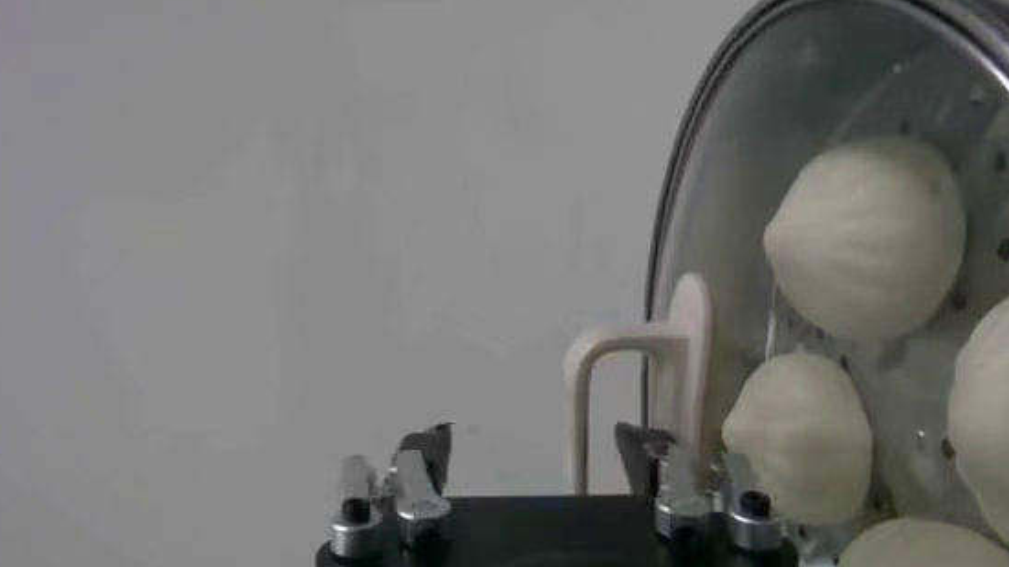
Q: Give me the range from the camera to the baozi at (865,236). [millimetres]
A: 208
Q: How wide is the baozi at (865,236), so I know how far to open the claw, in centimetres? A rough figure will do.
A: 7
